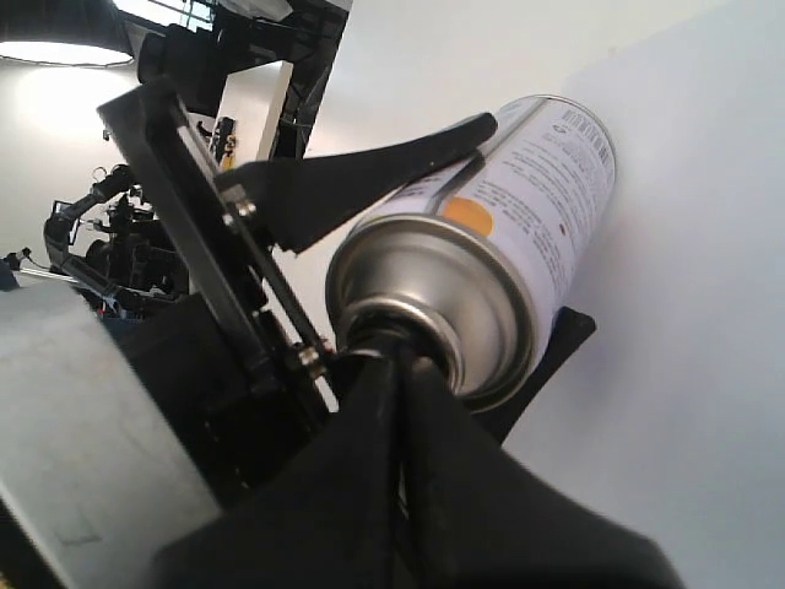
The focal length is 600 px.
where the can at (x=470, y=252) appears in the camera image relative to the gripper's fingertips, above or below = above
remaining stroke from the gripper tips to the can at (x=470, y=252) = 26 millimetres
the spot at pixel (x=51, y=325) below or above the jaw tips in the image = above
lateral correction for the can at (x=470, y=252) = right
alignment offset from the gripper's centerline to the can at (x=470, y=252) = right: 16 millimetres, up: 30 millimetres
